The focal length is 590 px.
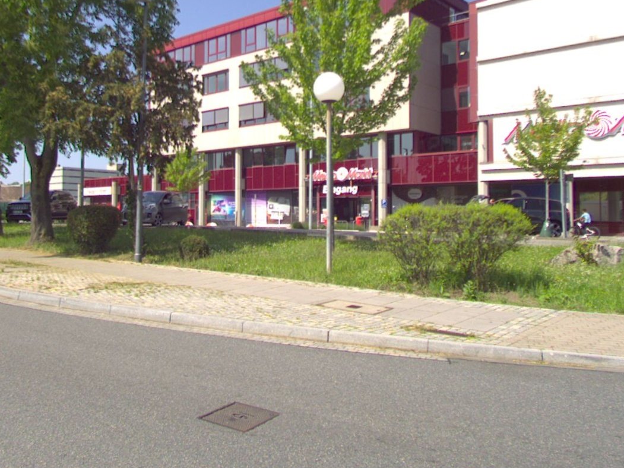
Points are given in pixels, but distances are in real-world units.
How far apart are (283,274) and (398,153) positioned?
3487cm

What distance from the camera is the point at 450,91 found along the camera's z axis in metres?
46.0

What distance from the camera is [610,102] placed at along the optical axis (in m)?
35.5

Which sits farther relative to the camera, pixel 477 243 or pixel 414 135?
pixel 414 135

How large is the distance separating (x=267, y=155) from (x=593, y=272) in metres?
49.0

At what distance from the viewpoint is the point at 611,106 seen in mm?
35523

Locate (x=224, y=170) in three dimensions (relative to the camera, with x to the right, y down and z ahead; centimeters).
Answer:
(-840, -587, 5580)

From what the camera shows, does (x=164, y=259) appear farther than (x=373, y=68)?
Yes

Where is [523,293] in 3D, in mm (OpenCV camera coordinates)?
(2966, 802, 8951)

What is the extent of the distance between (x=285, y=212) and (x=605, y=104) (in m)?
25.9

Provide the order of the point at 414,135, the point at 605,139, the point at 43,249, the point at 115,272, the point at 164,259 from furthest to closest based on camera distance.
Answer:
the point at 414,135 → the point at 605,139 → the point at 43,249 → the point at 164,259 → the point at 115,272

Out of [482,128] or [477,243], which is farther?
[482,128]

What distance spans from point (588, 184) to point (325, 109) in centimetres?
3159

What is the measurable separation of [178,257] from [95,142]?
3.24 metres

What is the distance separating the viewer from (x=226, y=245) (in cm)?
1481

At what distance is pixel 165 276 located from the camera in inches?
428

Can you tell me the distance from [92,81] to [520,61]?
105 feet

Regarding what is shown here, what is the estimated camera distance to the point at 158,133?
12790 millimetres

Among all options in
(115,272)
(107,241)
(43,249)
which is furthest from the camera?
(43,249)

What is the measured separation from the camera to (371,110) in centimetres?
1295

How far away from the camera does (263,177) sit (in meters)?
52.8

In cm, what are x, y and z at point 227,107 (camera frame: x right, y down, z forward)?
(-778, -1130, 5361)

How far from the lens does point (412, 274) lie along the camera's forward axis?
403 inches
